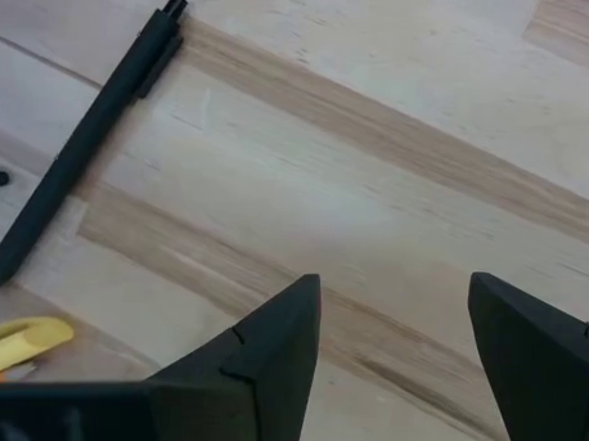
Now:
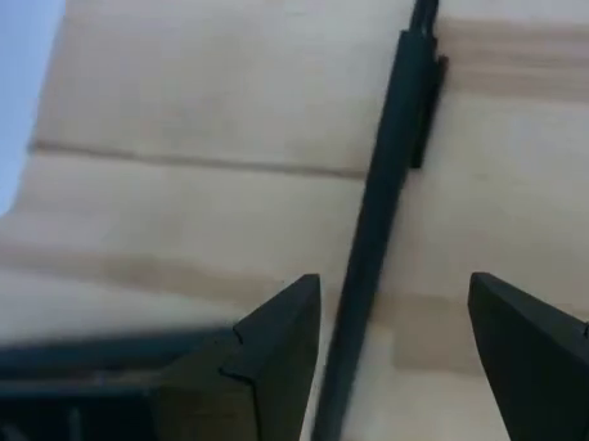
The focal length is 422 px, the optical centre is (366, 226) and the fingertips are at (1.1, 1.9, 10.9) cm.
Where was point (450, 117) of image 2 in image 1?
[176, 75]
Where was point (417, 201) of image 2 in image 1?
[140, 119]
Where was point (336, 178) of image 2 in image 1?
[79, 80]
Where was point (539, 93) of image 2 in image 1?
[229, 80]
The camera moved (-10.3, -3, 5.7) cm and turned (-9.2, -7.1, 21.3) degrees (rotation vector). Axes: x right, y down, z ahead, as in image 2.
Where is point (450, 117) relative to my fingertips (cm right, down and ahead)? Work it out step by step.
Same point in image 1: (176, 75)
Lens distortion: small
Corrected for the turn = (176, 75) rotated by (9.2, 7.1, -21.3) degrees = (173, 78)
Parallax in x = 173 - 450 = -277 px
Pixels from centre = 173 - 366 = -193 px
Depth = (focal length * move right - pixels from centre * move ahead) / parallax = (422 * (-10.3) - (-193) * 5.7) / (-277) = (-4346.6 - (-1100.1)) / (-277) = -3246.5 / (-277) = 11.7 cm
Right of the camera = (x - centre x) * depth / focal length = (450 - 366) * 11.7 / 422 = 2.3 cm
Down from the camera = (y - centre y) * depth / focal length = (117 - 226) * 11.7 / 422 = -3.0 cm
Offset = (right, down, depth) - fingertips = (2.3, -3.0, 11.7) - (1.1, 1.9, 10.9) = (1.2, -4.9, 0.8) cm
If I closed now, would that point be between the fingertips? no
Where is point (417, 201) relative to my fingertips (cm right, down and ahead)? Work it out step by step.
Same point in image 1: (140, 119)
Lens distortion: small
Corrected for the turn = (140, 119) rotated by (9.2, 7.1, -21.3) degrees = (161, 134)
Parallax in x = 161 - 417 = -256 px
Pixels from centre = 161 - 366 = -205 px
Depth = (focal length * move right - pixels from centre * move ahead) / parallax = (422 * (-10.3) - (-205) * 5.7) / (-256) = (-4346.6 - (-1168.5)) / (-256) = -3178.1 / (-256) = 12.4 cm
Right of the camera = (x - centre x) * depth / focal length = (417 - 366) * 12.4 / 422 = 1.5 cm
Down from the camera = (y - centre y) * depth / focal length = (201 - 226) * 12.4 / 422 = -0.7 cm
Offset = (right, down, depth) - fingertips = (1.5, -0.7, 12.4) - (1.1, 1.9, 10.9) = (0.4, -2.6, 1.5) cm
If I closed now, would that point be between the fingertips? no
